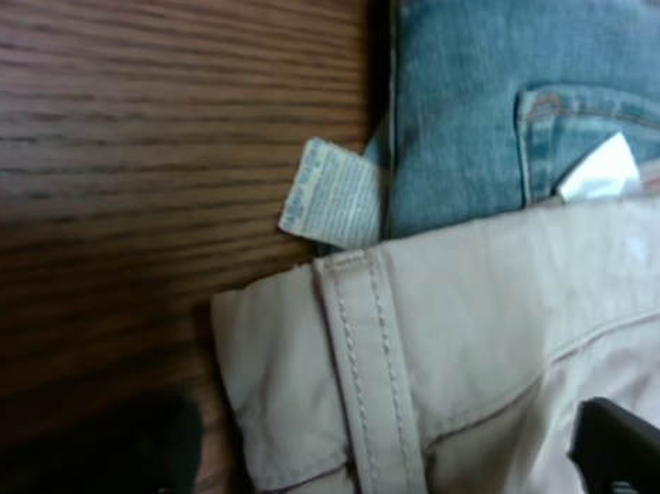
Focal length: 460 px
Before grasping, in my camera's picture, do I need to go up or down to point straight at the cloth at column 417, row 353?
up
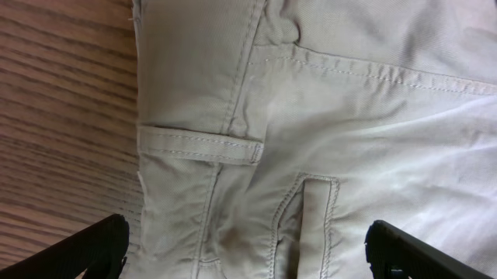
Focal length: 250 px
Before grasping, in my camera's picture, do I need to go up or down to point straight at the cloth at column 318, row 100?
up
